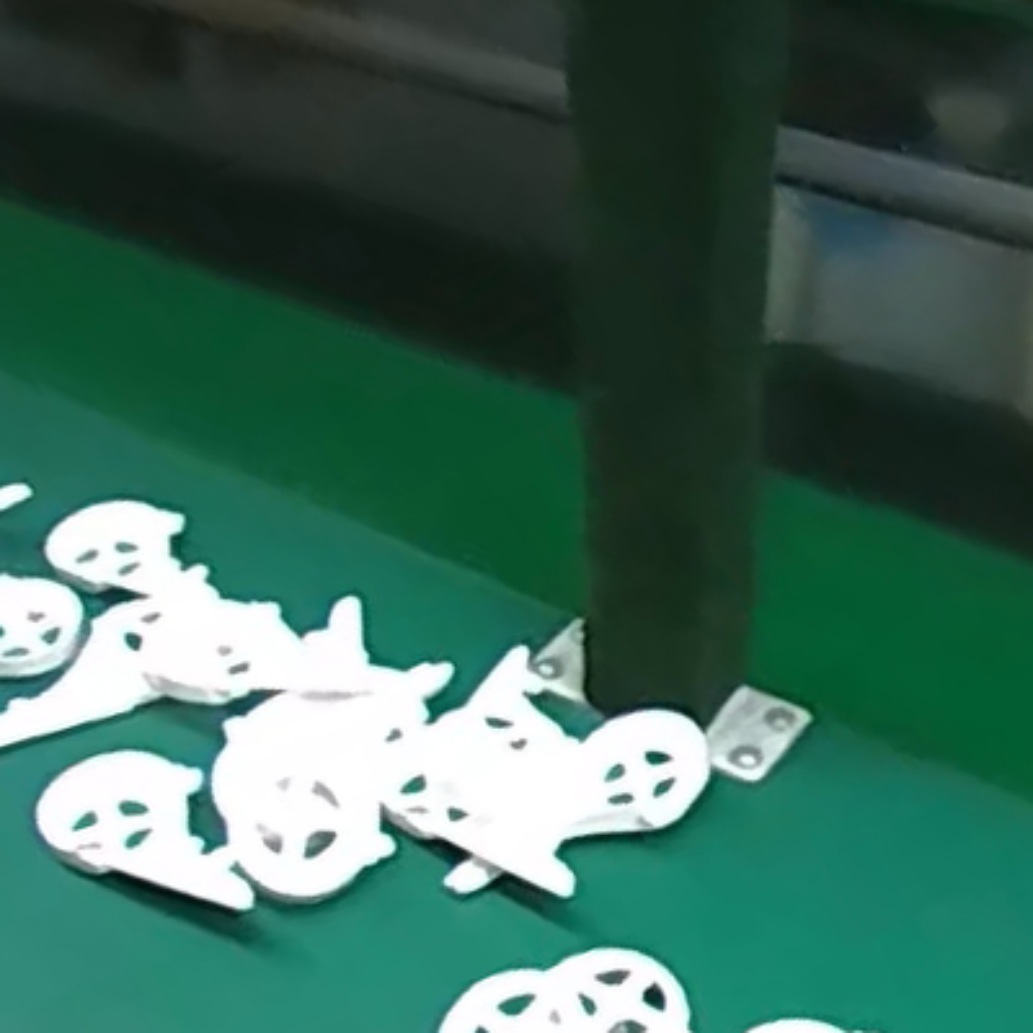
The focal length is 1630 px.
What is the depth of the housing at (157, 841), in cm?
52.8
